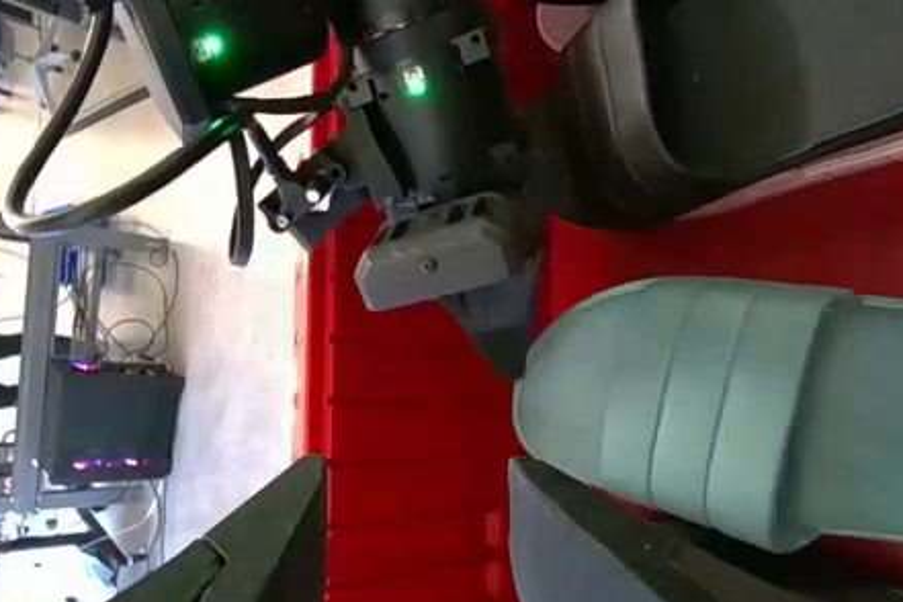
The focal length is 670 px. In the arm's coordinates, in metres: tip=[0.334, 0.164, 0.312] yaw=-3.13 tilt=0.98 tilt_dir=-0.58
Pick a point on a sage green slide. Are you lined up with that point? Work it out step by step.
Sage green slide: at (801, 418)
Where the gripper would land if it went straight down: (835, 473)
Gap right in the image ≈ -0.006 m
Gap up in the image ≈ 0.019 m
Image right, in the arm's axes = (cos(yaw), sin(yaw)) = (cos(-3.13), sin(-3.13)) = (-1.000, -0.012)
Image up, in the arm's axes = (-sin(yaw), cos(yaw)) = (0.012, -1.000)
Move = gap right * image right + gap up * image up = -0.006 * (-1.000, -0.012) + 0.019 * (0.012, -1.000) = (0.006, -0.019) m
Target = tip + move = (0.334, 0.164) + (0.006, -0.019) = (0.340, 0.145) m
Distance to move = sqrt(0.006^2 + (-0.019)^2) = 0.01992 m
Lined up (within 0.02 m)? 0.01992 < 0.02, so yes
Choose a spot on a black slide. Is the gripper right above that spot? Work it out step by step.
Black slide: at (715, 91)
Where the gripper would land if it went straight down: (835, 473)
Gap right in the image ≈ -0.038 m
Gap up in the image ≈ 0.170 m
Image right, in the arm's axes = (cos(yaw), sin(yaw)) = (cos(-3.13), sin(-3.13)) = (-1.000, -0.012)
Image up, in the arm's axes = (-sin(yaw), cos(yaw)) = (0.012, -1.000)
Move = gap right * image right + gap up * image up = -0.038 * (-1.000, -0.012) + 0.170 * (0.012, -1.000) = (0.040, -0.170) m
Target = tip + move = (0.334, 0.164) + (0.040, -0.170) = (0.374, -0.006) m
Distance to move = sqrt(0.040^2 + (-0.170)^2) = 0.175 m
Lined up (within 0.02 m)? 0.175 >= 0.02, so no
